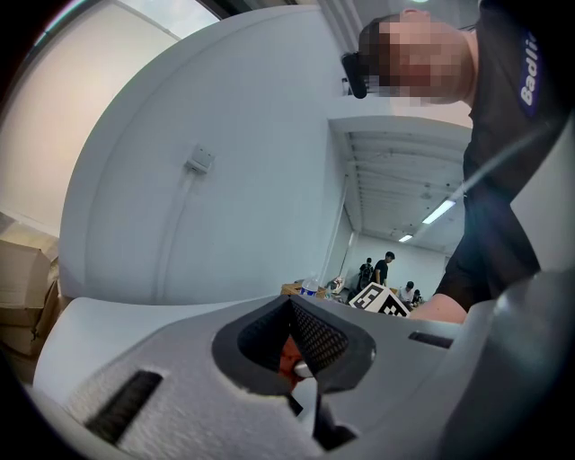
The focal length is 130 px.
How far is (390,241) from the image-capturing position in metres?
4.210

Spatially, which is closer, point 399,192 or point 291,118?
point 291,118

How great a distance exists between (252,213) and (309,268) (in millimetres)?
1066

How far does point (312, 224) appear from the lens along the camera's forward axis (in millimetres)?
1310

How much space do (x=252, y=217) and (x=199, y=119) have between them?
0.487m

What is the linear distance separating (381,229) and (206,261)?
17.626 feet

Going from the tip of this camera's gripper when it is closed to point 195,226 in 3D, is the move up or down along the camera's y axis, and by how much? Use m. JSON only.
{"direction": "up", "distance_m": 0.063}

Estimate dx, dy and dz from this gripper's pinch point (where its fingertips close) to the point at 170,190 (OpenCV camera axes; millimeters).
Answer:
(-391, -181, 239)

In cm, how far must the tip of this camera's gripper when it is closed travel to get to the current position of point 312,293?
39.6

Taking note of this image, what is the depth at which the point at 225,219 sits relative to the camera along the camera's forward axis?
54.9 cm

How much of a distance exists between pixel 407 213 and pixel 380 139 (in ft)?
7.672

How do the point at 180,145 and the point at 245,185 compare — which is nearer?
the point at 180,145

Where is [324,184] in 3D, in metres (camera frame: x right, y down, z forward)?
(0.392, -0.484, 1.396)

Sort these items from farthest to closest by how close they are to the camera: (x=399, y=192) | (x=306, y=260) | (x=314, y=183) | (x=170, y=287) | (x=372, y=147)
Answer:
(x=399, y=192), (x=372, y=147), (x=306, y=260), (x=314, y=183), (x=170, y=287)

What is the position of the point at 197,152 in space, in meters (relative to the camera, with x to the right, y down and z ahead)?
(-0.310, -0.263, 0.373)

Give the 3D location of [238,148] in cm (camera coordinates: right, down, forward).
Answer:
(-21.8, -35.3, 52.2)

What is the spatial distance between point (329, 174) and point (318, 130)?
521mm

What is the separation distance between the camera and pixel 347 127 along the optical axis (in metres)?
1.160

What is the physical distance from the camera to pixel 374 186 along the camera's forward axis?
238.1cm

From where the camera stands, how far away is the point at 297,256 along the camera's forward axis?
3.895 ft

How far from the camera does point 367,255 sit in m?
4.365

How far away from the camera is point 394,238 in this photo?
4050 millimetres

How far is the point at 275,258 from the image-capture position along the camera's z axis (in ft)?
2.980

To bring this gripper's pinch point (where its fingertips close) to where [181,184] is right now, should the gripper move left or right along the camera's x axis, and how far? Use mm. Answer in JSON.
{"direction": "left", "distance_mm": 368}

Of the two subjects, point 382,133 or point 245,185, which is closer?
point 245,185

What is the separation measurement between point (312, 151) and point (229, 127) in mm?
777

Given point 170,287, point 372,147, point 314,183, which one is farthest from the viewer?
point 372,147
